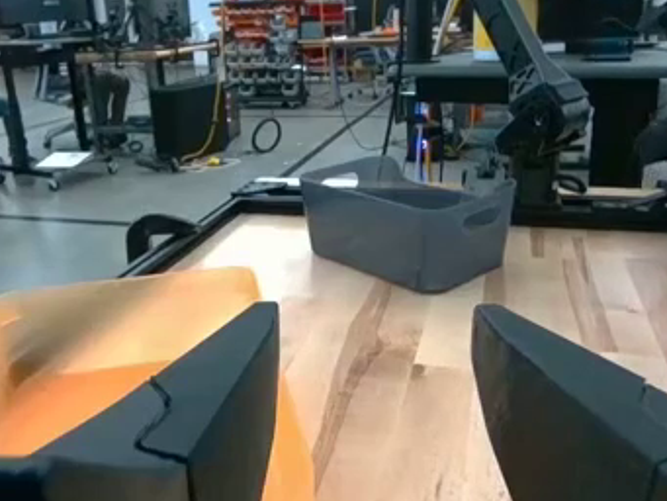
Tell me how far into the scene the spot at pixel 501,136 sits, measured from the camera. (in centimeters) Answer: 71.9 centimetres
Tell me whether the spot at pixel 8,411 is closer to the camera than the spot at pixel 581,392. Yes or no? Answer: no
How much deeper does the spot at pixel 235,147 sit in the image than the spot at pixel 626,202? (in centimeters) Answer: 326.5 centimetres
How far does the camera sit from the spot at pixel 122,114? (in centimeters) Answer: 397.3 centimetres
